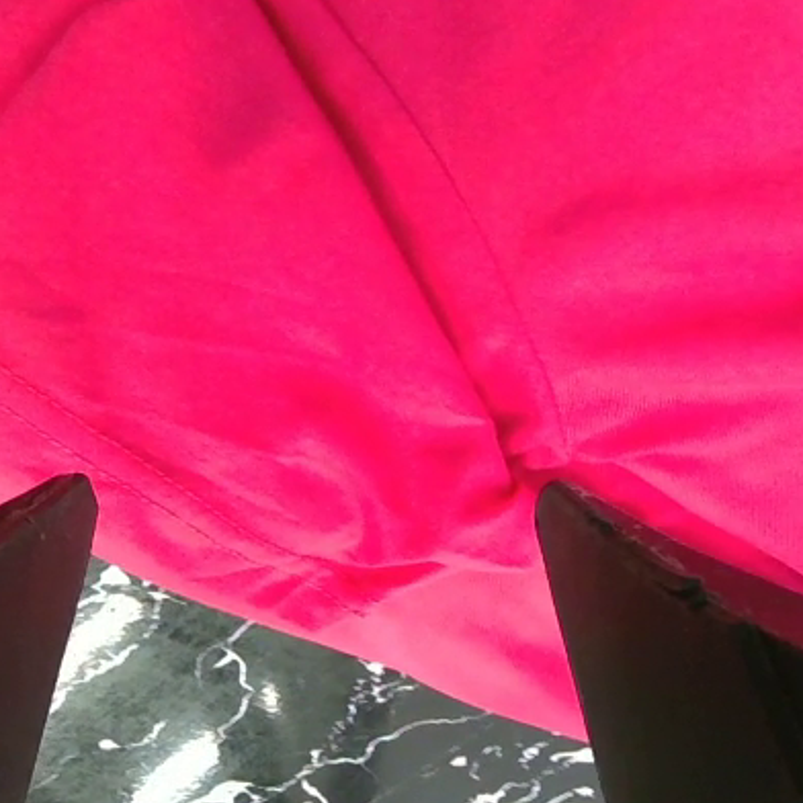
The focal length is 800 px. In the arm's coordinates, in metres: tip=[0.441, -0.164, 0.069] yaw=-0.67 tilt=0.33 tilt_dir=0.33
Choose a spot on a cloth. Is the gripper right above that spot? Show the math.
Cloth: pixel (324, 226)
Going straight down, the gripper lands at: (283, 383)
Gap right in the image ≈ 0.010 m
Gap up in the image ≈ 0.036 m
Image right, in the arm's axes = (cos(yaw), sin(yaw)) = (cos(-0.67), sin(-0.67)) = (0.784, -0.621)
Image up, in the arm's axes = (-sin(yaw), cos(yaw)) = (0.621, 0.784)
Move = gap right × image right + gap up × image up = 0.010 × (0.784, -0.621) + 0.036 × (0.621, 0.784) = (0.030, 0.022) m
Goal = tip + move = (0.441, -0.164) + (0.030, 0.022) = (0.471, -0.142) m
Distance to move = √(0.030² + 0.022²) = 0.037 m
Lined up (within 0.02 m)? 0.037 ≥ 0.02, so no
